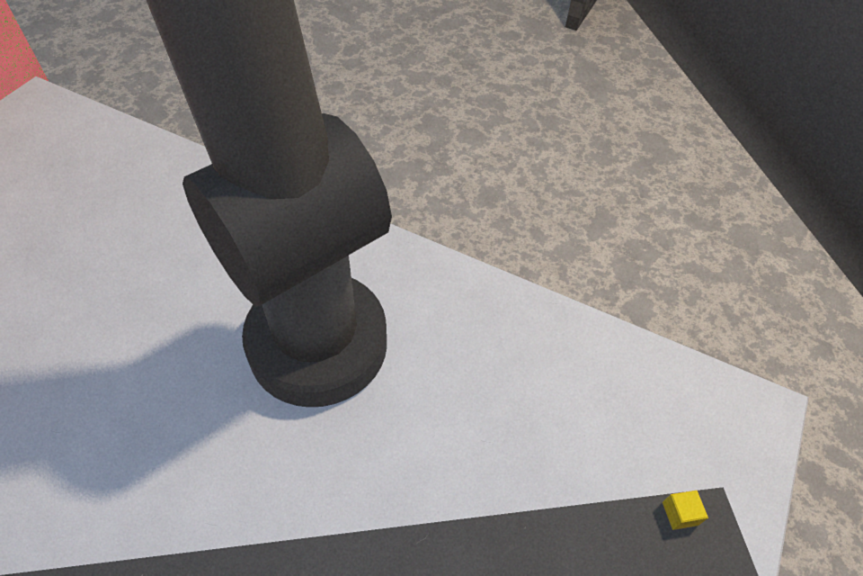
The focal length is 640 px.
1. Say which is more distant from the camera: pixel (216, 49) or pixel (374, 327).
Farther: pixel (374, 327)
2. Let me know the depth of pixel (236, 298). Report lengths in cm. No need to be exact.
That's 60 centimetres.
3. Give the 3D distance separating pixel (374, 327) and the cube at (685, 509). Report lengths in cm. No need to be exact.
About 28 centimetres, straight-line.
